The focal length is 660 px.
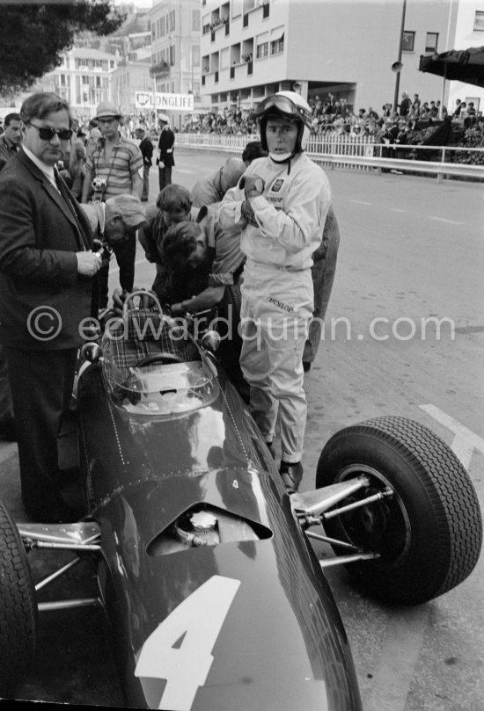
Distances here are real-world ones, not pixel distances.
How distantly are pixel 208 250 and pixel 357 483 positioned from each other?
2076mm

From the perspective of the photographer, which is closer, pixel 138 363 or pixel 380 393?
pixel 138 363

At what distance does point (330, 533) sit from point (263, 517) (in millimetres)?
824

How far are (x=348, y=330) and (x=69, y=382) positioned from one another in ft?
11.8

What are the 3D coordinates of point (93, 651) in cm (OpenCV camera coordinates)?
(-54, 108, 242)

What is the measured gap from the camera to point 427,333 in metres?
6.27

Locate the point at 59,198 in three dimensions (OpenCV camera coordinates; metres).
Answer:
(-0.80, -0.69, 2.91)

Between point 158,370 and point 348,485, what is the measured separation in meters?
0.91

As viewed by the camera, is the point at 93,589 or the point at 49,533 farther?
the point at 93,589

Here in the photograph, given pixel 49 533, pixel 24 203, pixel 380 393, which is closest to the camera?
pixel 49 533

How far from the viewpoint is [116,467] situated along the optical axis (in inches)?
94.9

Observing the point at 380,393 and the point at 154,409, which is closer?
the point at 154,409

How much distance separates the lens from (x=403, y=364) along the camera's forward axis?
18.3 ft

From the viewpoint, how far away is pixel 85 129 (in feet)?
92.4

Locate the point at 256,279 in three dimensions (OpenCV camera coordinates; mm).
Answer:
(77, -407, 3529)

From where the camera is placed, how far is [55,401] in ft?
10.4

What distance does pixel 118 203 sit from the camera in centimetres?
368

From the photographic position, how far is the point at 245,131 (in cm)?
3778

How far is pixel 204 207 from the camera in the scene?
4.41m

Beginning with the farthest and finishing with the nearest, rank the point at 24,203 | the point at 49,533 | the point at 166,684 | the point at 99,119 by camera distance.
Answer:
the point at 99,119, the point at 24,203, the point at 49,533, the point at 166,684

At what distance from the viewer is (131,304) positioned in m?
3.73

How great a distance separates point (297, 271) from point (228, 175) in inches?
88.2

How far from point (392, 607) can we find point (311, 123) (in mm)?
2306
